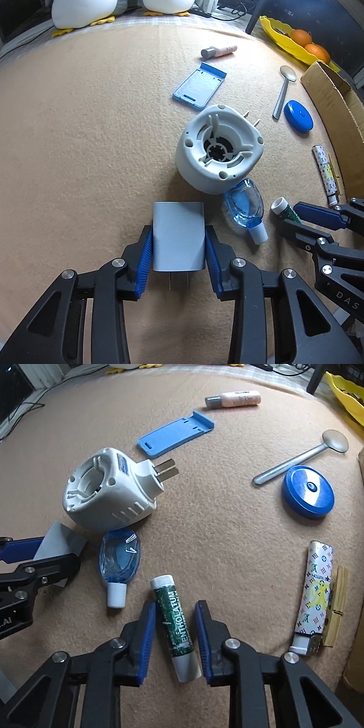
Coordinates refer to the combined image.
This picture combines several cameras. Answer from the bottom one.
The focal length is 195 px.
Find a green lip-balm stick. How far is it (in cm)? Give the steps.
Position in the image: (176, 618)
Edge pixels: (166, 631), (187, 625)
Size in pixels = sqrt((187 - 166)^2 + (631 - 625)^2) = 22 px
Actual size ≈ 1.3 cm
Depth = focal length * actual size / size in pixels = 195 * 1.3 / 22 = 11.5 cm
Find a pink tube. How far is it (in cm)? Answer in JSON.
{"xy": [234, 398], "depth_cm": 16.6}
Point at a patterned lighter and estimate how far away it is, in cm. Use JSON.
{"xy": [314, 593], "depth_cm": 10.5}
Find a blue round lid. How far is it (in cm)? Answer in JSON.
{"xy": [308, 492], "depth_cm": 12.2}
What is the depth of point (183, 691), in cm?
11.1
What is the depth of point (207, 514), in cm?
14.4
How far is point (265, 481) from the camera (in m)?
0.143
